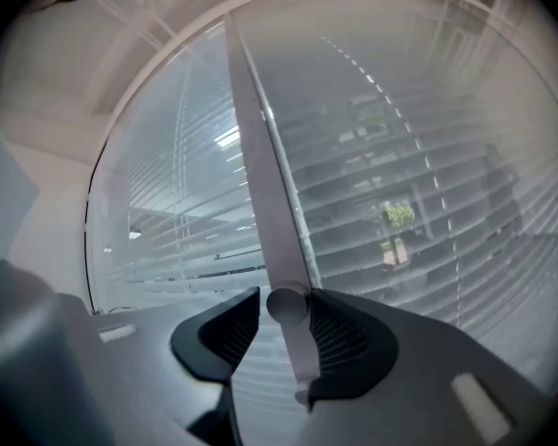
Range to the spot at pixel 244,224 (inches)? 6.5 in
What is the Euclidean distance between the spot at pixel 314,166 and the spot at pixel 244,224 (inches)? 3.8 in
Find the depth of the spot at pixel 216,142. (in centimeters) 19.3 cm
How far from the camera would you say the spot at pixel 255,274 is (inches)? 6.0 in
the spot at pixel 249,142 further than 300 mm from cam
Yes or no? no
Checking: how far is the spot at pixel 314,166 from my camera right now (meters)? 0.136 m
